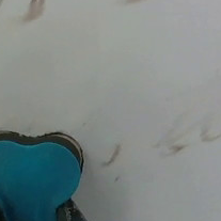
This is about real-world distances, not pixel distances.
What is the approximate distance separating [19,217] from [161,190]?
0.209 feet

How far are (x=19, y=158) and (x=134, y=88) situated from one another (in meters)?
0.048

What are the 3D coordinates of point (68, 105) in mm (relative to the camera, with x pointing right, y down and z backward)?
(-15, -2, -148)

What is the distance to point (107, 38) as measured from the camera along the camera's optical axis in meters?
0.142

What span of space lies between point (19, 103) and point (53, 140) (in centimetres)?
1.9

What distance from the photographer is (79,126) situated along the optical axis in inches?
5.96

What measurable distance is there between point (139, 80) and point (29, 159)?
0.157ft

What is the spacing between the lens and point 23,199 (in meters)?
0.127

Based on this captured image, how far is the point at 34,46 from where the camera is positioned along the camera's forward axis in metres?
0.137

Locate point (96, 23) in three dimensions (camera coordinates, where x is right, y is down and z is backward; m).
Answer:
(-0.005, -0.028, -0.139)

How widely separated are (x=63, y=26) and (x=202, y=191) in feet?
0.282

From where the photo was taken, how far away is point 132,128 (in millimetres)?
156

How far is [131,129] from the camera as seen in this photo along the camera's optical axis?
0.156 meters

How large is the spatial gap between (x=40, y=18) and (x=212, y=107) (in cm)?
6.9

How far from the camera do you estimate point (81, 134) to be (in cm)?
15.3

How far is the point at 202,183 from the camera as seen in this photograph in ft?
0.560

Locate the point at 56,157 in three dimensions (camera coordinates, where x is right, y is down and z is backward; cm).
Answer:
(-1.7, 1.5, -12.9)

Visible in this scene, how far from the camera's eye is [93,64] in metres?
0.144

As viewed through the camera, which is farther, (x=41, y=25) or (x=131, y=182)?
(x=131, y=182)
